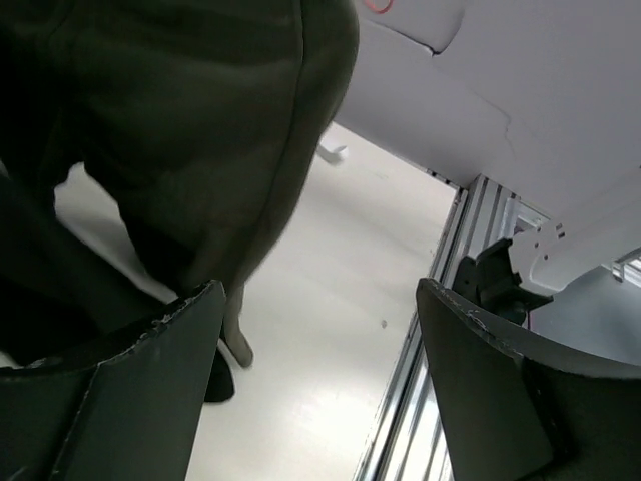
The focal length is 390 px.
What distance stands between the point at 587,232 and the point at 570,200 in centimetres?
41.4

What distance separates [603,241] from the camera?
34.8cm

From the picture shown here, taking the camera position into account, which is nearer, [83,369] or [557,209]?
[83,369]

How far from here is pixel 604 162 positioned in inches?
24.98

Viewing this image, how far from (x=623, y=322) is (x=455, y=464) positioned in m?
0.712

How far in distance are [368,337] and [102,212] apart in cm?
37.9

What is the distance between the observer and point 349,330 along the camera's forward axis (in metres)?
0.510

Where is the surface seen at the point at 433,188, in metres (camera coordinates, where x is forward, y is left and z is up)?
(0.698, -0.195, 0.098)

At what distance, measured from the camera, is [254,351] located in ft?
1.515

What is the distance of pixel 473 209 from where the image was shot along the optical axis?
69.5 cm

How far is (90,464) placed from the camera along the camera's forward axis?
0.228 feet

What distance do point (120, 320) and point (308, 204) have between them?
34.0cm

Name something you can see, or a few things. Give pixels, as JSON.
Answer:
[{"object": "olive shorts", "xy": [221, 131]}]

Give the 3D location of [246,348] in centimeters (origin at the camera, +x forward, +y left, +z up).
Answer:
(43.9, 8.7, -11.7)

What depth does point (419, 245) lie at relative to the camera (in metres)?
0.620

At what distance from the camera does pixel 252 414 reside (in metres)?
0.425

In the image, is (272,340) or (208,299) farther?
(272,340)

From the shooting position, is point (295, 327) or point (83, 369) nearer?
point (83, 369)
